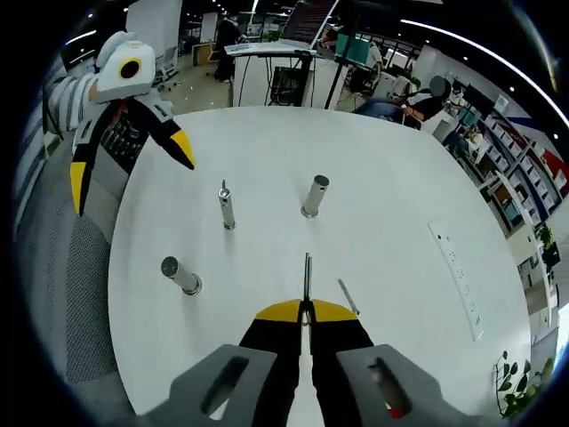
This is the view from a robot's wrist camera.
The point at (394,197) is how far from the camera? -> Roughly 34.3 cm from the viewpoint.
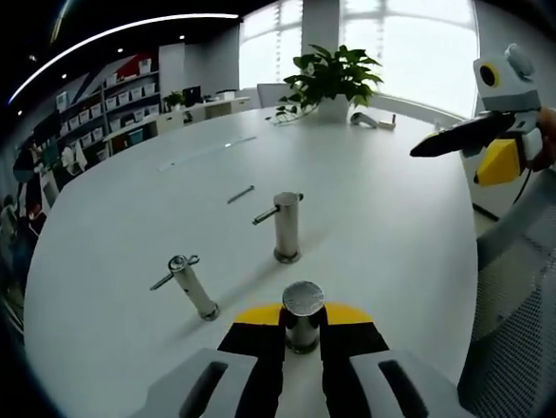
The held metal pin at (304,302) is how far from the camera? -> Roughly 8.8 cm from the viewpoint.
